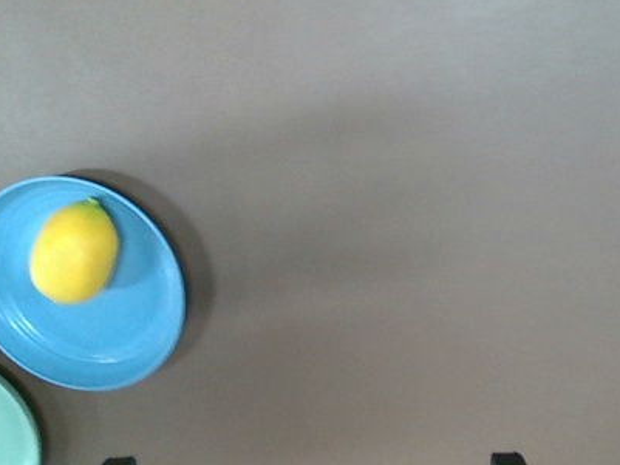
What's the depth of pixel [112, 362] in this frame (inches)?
22.2 in.
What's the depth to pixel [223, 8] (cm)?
48.2 cm.
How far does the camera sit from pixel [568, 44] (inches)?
17.4 in.
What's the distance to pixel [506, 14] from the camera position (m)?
0.446 m.
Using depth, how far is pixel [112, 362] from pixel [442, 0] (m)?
0.426 m.
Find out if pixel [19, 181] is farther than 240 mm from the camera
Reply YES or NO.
YES.
